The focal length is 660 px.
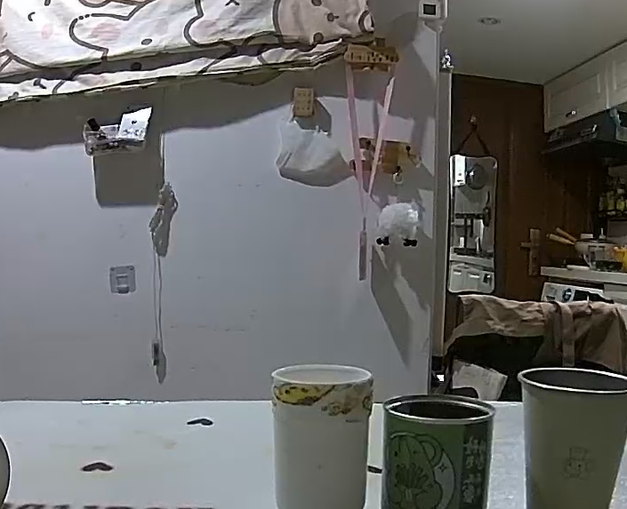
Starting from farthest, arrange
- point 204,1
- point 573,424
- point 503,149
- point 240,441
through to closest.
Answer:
point 503,149 → point 204,1 → point 240,441 → point 573,424

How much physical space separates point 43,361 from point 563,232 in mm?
2943

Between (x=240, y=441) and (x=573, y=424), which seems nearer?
(x=573, y=424)

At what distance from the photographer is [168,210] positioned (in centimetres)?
138.0

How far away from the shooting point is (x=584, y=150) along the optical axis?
3.205 m

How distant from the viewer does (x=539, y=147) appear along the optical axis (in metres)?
3.590

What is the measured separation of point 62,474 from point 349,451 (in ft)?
0.881

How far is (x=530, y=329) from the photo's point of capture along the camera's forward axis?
1.360 metres

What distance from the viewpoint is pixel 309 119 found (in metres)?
1.388

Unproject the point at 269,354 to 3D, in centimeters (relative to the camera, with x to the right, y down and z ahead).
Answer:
(-9.2, 21.0, 138.4)

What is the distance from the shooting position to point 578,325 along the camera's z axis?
4.473 ft

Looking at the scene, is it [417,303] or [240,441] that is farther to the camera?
[417,303]

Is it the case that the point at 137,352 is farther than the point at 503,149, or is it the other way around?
the point at 503,149

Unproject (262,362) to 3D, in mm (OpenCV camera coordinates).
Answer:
(-107, 227, 1383)

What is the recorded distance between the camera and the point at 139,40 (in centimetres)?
134.0

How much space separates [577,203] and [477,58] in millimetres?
1013

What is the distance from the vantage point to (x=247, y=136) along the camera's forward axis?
4.550ft

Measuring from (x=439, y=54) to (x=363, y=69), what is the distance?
18.4 centimetres

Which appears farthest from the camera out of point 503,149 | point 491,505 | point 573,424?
point 503,149

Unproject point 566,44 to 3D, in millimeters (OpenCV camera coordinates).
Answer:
(1140, -1037, 2859)

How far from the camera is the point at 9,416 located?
70.4cm

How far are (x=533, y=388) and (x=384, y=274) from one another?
1006 millimetres

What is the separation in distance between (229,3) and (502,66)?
2.375 metres
